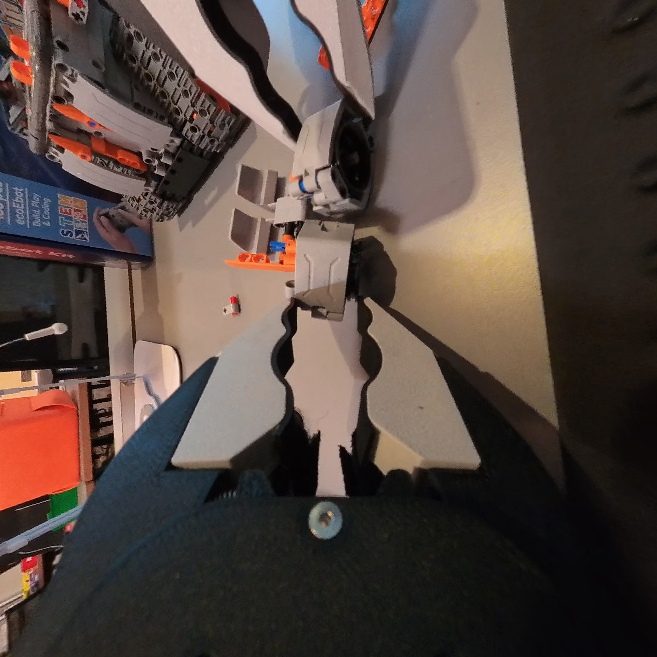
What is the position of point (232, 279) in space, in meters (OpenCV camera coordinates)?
(-0.084, -0.044, 0.243)

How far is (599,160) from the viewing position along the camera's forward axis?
8.0 cm

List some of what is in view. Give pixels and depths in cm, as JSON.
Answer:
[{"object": "bigger tracked model", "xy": [117, 117], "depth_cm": 18.4}, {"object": "blue box", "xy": [71, 220], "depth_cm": 30.4}]

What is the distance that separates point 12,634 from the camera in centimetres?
238.5

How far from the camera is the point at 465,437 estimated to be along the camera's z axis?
2.65 inches

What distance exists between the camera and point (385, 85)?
0.468 ft

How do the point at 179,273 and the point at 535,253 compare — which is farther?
the point at 179,273

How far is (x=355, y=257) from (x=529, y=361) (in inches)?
3.37

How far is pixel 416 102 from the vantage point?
13.2cm

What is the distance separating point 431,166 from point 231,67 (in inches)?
3.86

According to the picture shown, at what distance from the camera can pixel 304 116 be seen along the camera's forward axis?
0.592ft

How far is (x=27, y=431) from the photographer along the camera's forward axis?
3.870 ft

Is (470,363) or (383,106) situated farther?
(383,106)

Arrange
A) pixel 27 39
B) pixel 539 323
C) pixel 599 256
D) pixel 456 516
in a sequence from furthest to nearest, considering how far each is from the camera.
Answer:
1. pixel 27 39
2. pixel 539 323
3. pixel 599 256
4. pixel 456 516

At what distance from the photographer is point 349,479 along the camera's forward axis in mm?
163

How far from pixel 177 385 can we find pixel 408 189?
311mm

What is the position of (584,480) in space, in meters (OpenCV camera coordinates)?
(0.083, 0.049, 0.089)

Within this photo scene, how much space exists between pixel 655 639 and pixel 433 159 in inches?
6.99
